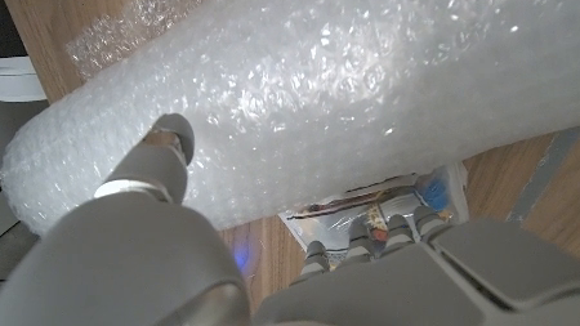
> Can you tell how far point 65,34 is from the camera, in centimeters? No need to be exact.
Approximately 26 cm
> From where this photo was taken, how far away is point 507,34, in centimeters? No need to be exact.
Approximately 10 cm
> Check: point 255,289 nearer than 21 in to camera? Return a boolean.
True
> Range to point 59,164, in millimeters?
Approximately 181 mm
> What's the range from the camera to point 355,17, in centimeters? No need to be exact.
Approximately 12 cm
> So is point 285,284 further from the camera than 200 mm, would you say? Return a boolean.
True
